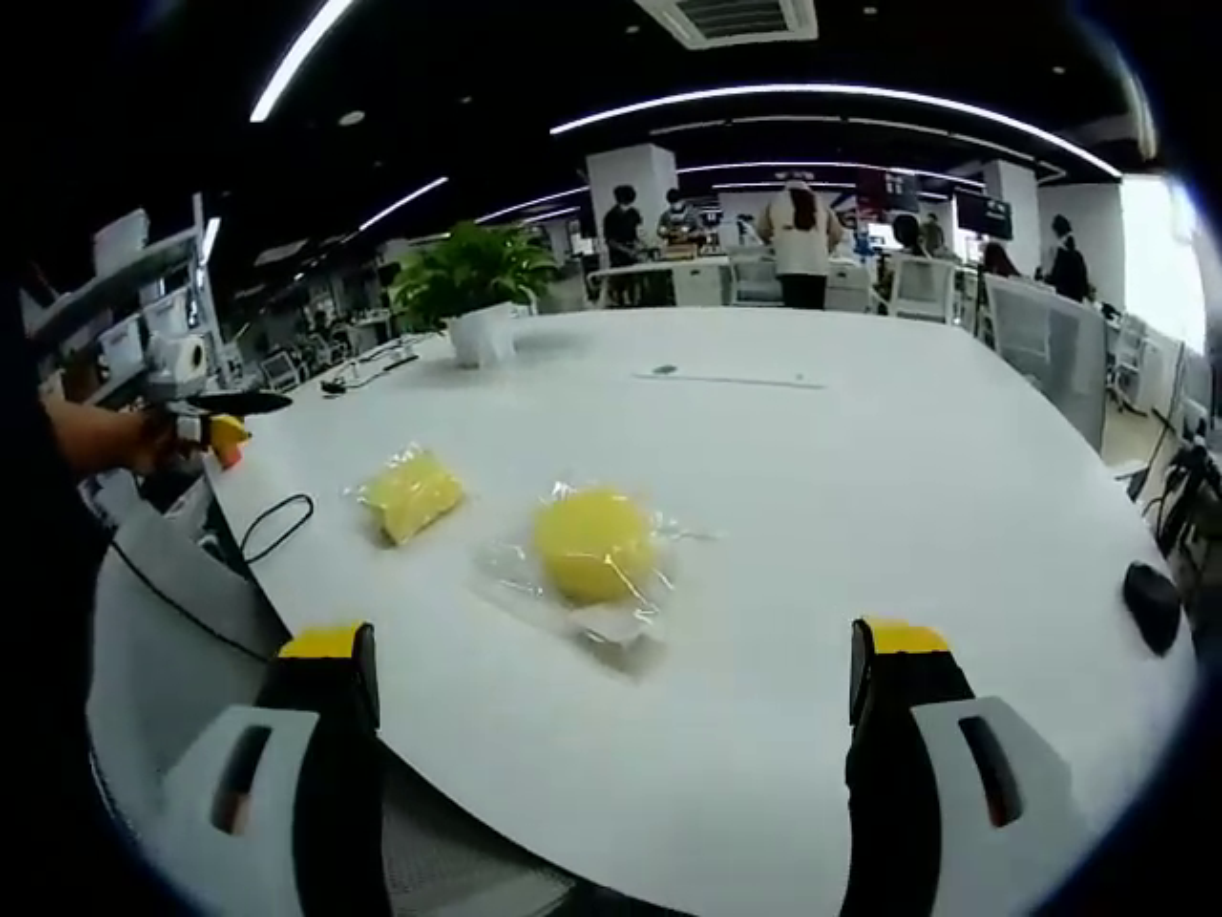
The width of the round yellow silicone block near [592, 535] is 0.07 m.
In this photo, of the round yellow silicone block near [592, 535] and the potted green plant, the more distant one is the potted green plant.
